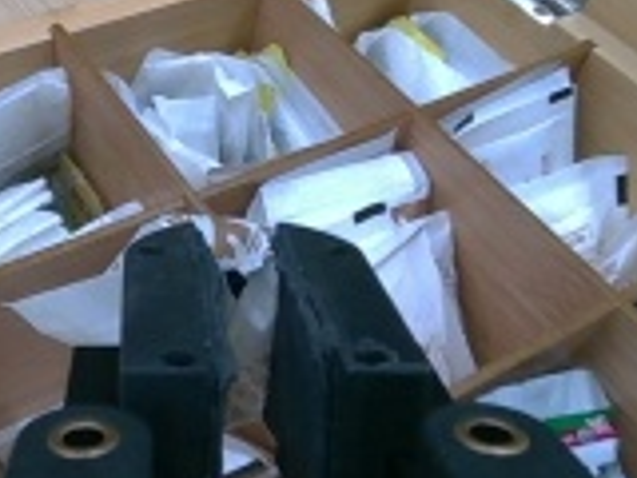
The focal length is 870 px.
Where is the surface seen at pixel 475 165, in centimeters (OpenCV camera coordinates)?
(3.8, -1.8, 22.4)

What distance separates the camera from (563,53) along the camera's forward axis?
263 millimetres

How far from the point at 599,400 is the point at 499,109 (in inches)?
3.32

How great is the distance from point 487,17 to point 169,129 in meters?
0.12

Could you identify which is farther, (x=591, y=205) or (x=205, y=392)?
(x=591, y=205)

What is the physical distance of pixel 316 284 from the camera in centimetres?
9.6

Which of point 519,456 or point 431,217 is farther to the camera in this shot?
point 431,217

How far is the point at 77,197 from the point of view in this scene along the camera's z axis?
23.8 cm

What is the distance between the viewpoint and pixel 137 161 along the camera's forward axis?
0.700 feet

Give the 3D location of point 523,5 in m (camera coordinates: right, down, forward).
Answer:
(0.062, -0.072, 0.282)

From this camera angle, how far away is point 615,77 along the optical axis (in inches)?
10.45

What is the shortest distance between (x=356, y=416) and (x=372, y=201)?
0.15 metres

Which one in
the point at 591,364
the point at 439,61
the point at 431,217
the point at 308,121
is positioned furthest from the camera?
the point at 439,61

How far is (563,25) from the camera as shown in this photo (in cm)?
27.5

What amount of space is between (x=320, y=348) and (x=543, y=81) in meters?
0.20

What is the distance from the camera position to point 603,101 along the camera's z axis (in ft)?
0.89

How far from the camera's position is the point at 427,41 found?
29.6cm

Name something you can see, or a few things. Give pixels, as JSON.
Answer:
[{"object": "white sachet", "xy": [93, 308]}]
